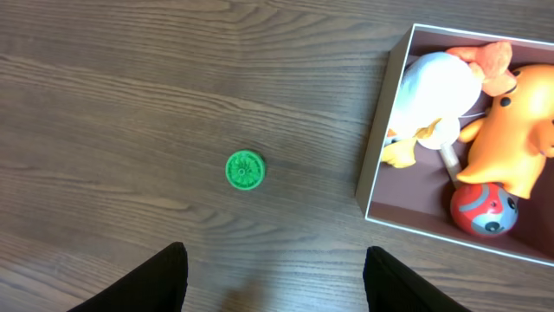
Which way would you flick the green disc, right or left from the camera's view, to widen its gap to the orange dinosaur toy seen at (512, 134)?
left
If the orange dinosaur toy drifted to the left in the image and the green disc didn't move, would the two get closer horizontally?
yes
